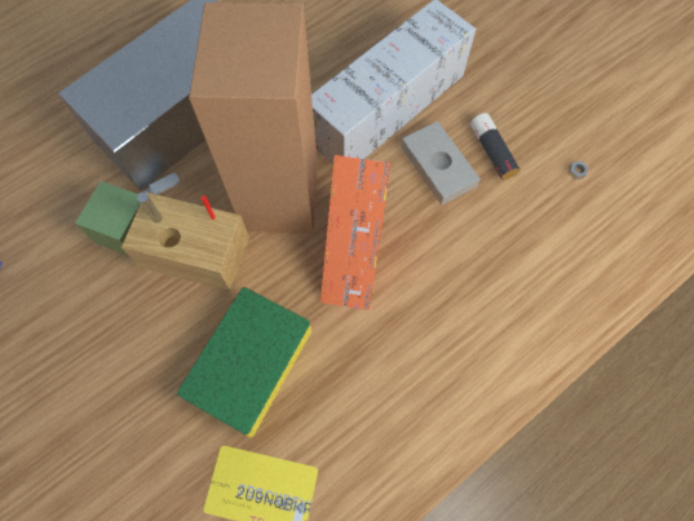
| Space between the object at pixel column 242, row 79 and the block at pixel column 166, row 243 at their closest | 0.4 cm |
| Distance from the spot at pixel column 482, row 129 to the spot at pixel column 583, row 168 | 10.8 cm |
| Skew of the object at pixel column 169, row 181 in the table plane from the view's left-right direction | 31 deg |
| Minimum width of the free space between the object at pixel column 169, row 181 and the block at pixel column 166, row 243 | 2.4 cm |
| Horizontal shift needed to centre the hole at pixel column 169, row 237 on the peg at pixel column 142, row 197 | 2.4 cm |
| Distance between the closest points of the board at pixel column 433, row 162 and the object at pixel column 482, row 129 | 2.2 cm |
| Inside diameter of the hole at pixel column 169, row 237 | 2.0 cm |
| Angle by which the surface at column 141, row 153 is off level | 90 deg |
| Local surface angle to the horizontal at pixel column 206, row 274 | 89 deg |
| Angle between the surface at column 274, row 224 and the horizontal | 90 deg |
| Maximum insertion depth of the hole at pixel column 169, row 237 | 1.8 cm |
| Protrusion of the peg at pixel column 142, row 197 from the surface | 4.3 cm |
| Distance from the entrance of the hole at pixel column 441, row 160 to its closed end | 1.0 cm |
